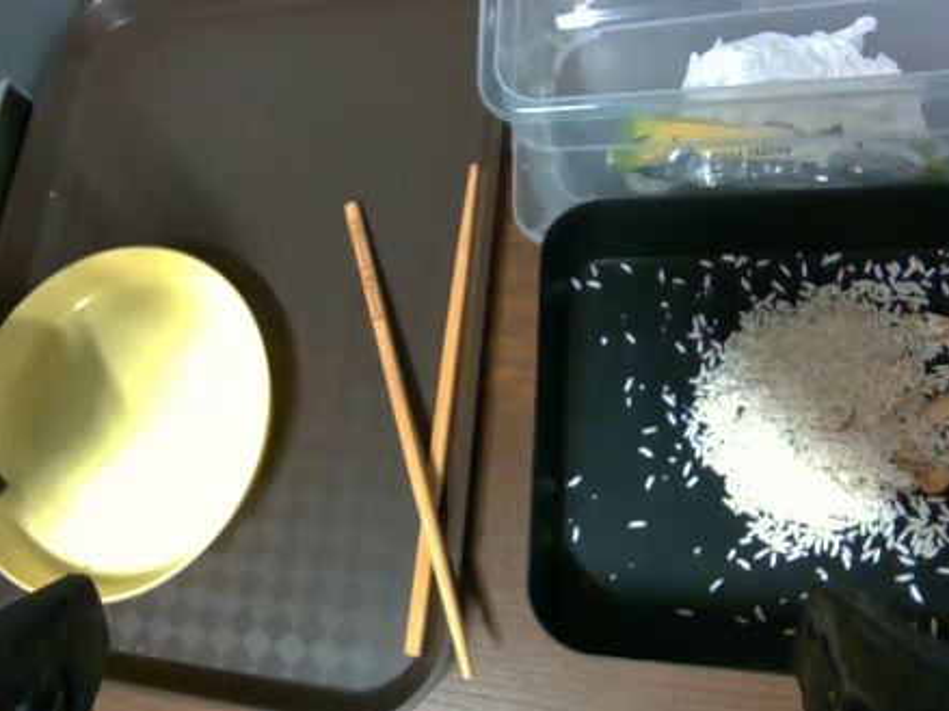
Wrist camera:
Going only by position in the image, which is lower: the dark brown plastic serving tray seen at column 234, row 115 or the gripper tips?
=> the gripper tips
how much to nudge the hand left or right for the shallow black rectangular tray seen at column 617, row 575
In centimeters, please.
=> right 7.4cm
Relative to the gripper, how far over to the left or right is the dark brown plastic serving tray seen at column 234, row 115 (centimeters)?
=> left 12.4cm
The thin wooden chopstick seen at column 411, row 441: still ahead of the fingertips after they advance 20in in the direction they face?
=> no
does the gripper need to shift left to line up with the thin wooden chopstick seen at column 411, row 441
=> yes
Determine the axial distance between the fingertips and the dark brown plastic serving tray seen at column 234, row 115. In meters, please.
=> 0.369m
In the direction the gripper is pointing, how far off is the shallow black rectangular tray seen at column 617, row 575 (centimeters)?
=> 16.6cm
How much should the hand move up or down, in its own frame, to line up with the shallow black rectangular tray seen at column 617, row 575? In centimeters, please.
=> down 12.6cm
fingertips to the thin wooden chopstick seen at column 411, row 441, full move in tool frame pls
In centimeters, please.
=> left 1.5cm, down 8.9cm and forward 21.5cm
